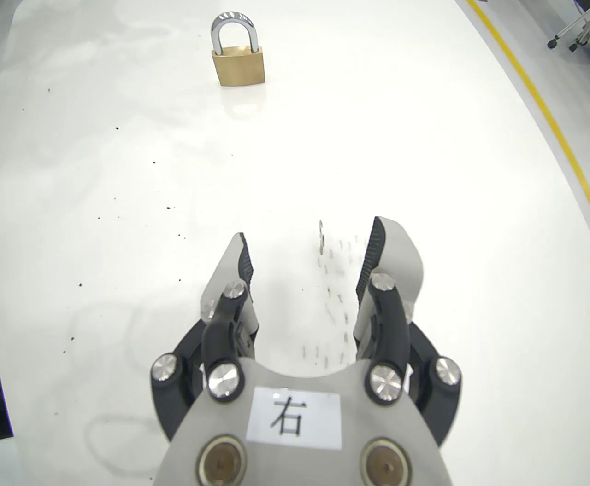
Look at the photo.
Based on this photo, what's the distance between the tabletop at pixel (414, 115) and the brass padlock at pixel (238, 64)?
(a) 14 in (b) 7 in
b
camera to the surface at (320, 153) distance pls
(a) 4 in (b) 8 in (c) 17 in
b
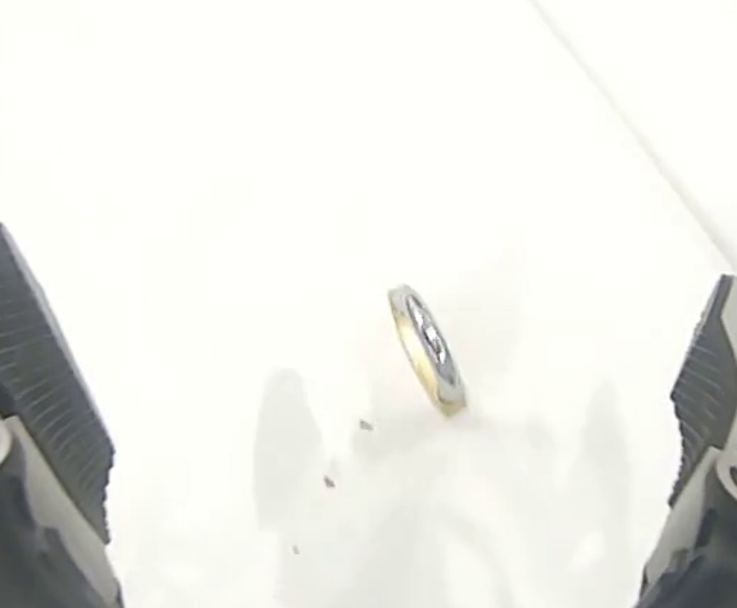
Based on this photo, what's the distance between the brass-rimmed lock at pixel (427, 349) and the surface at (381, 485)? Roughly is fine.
3 in
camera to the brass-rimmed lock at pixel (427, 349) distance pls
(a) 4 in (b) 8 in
b
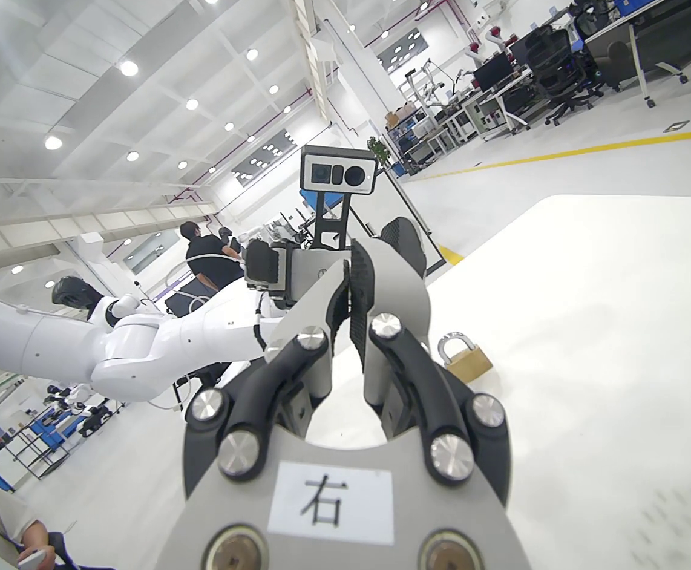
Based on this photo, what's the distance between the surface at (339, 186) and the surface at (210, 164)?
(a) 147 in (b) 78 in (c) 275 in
c
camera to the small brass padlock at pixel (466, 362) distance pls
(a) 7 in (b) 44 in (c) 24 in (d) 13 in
d
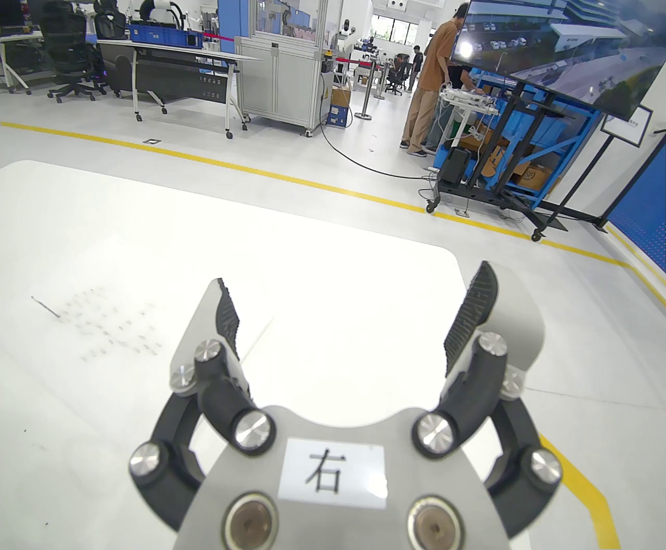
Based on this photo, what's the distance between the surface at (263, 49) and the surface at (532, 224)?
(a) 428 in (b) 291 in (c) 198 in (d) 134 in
d
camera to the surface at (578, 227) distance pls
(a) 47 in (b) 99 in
b
